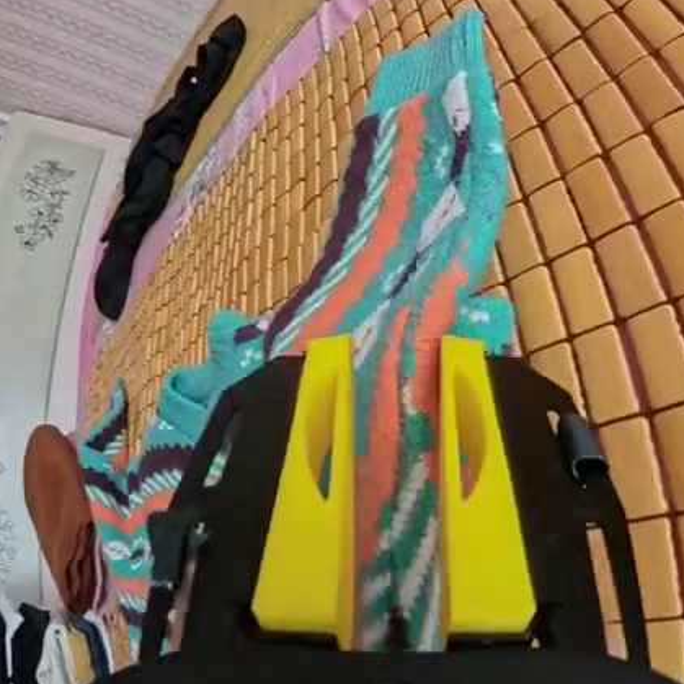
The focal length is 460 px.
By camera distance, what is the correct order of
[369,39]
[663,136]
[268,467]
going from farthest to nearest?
[369,39] → [663,136] → [268,467]

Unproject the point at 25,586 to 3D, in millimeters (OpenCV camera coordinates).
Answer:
(-884, 662, 996)

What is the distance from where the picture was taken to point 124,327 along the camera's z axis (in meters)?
0.891

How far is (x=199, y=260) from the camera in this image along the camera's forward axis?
23.52 inches

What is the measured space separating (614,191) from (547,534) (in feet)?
0.558

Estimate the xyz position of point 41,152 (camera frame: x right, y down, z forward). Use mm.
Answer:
(-1131, -692, 1432)

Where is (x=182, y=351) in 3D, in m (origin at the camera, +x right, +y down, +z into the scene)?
(-0.204, 0.013, 0.566)

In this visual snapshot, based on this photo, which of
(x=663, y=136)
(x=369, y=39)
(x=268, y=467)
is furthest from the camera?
(x=369, y=39)

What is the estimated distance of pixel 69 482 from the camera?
2.150 ft

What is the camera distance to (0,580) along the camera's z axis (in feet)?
3.170

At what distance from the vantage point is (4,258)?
1.254m

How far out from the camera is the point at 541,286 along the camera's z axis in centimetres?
19.6

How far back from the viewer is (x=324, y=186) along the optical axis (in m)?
0.372

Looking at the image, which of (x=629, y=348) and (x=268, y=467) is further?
(x=629, y=348)

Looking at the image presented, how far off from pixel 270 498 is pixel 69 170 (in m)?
1.831

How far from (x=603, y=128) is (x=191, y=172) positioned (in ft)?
2.361

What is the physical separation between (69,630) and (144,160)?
924mm

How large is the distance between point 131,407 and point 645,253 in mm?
754

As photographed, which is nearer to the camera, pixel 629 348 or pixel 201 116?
pixel 629 348

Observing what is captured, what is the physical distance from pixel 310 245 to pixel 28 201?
1.511 metres

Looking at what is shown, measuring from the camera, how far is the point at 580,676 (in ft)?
0.138

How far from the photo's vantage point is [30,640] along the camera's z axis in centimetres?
60.9

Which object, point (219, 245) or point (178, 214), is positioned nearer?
point (219, 245)
